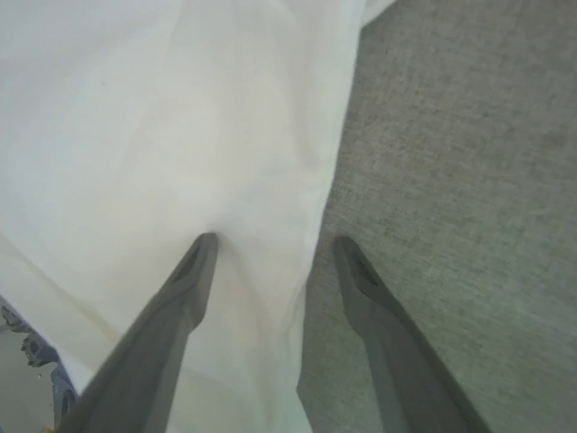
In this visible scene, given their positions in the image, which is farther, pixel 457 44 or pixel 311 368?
pixel 311 368

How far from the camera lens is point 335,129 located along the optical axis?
90mm

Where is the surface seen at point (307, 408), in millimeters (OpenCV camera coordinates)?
(7, 72, 112)

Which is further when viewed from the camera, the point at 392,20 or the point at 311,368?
the point at 311,368

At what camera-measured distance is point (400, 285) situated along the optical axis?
9.3 cm

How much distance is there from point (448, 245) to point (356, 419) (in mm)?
69

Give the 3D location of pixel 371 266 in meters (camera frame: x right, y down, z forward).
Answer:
(0.024, 0.015, 0.089)

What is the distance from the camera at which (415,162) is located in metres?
0.087

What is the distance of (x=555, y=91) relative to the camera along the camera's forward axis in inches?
2.97

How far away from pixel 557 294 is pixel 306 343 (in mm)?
73

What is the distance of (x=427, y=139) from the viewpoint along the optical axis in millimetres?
85

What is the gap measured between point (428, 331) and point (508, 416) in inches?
1.29

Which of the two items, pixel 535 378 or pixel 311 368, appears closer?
pixel 535 378

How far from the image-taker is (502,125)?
3.14 inches

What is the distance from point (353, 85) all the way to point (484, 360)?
8.9 cm

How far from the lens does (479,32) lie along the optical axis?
79mm

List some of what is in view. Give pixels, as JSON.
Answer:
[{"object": "garment", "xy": [89, 121]}]

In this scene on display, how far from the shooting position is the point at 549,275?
0.266ft
